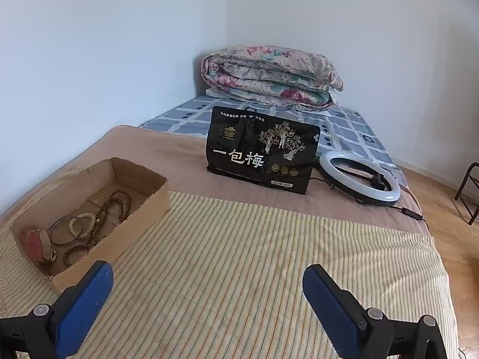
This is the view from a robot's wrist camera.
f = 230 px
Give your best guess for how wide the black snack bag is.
14.7 cm
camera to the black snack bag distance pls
46.3 cm
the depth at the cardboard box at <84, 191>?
41.9 cm
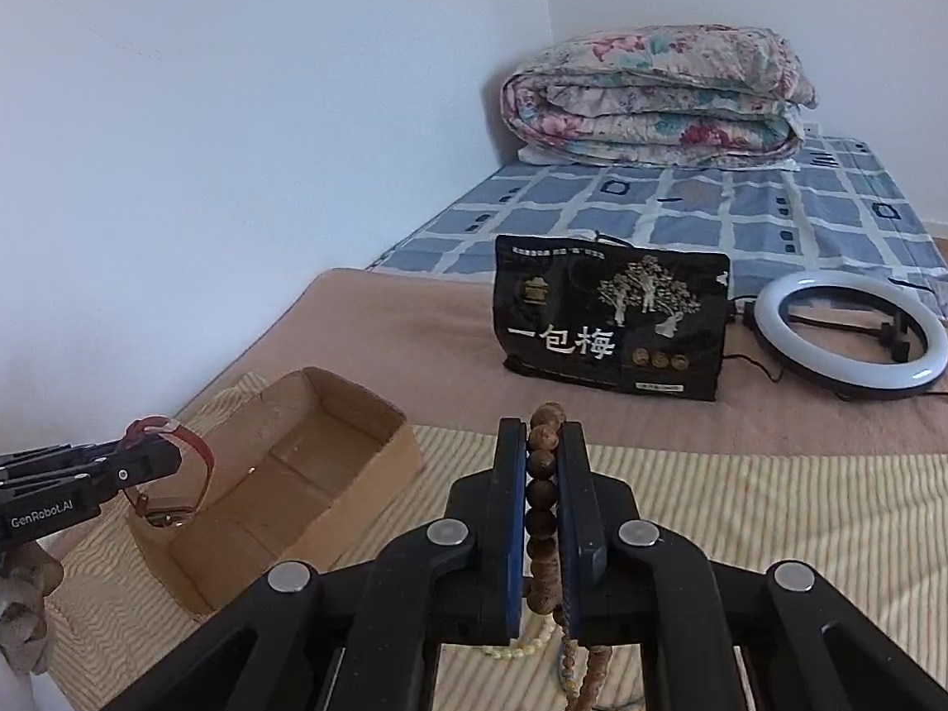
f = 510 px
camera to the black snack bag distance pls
49.9 cm
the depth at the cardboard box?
45.8 cm
